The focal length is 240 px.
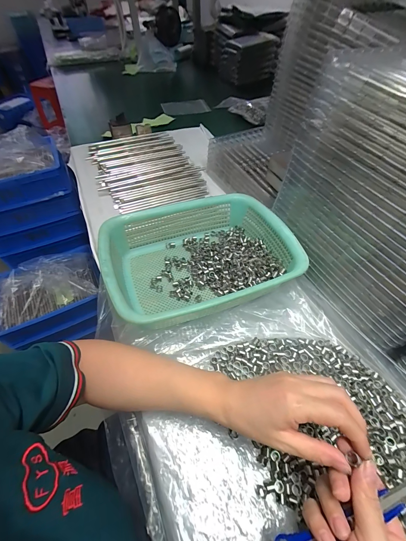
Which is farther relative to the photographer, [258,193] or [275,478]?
[258,193]

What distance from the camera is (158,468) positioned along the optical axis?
0.26m

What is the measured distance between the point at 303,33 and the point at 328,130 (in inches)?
12.88

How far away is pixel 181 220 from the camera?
0.47 meters

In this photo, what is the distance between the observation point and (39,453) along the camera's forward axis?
205 millimetres

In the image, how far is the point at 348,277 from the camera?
0.34 metres

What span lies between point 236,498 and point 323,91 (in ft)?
1.53

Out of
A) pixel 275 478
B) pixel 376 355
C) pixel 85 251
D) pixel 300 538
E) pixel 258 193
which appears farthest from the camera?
pixel 85 251

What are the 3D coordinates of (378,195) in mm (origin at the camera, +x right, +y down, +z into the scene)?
(193, -82, 274)

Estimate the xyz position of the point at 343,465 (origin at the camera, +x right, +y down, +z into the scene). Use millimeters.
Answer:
(117, 164, 200)

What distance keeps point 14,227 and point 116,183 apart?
27.05 inches

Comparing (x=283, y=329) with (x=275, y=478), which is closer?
(x=275, y=478)

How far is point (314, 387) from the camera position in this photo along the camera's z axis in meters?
0.23

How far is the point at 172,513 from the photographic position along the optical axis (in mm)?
240

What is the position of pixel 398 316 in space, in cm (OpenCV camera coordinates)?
(23.8, 5.6, 29.9)

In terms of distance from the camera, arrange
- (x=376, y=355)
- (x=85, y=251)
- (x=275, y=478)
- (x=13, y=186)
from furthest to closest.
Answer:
(x=85, y=251), (x=13, y=186), (x=376, y=355), (x=275, y=478)

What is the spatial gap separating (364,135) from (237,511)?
0.42 meters

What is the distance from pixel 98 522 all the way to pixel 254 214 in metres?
0.47

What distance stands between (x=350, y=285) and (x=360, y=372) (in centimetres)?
11.8

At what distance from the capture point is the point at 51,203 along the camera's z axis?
0.98m

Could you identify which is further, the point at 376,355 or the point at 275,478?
the point at 376,355

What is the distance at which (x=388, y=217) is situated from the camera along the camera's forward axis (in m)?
0.27

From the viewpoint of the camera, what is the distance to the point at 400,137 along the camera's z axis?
0.24 metres
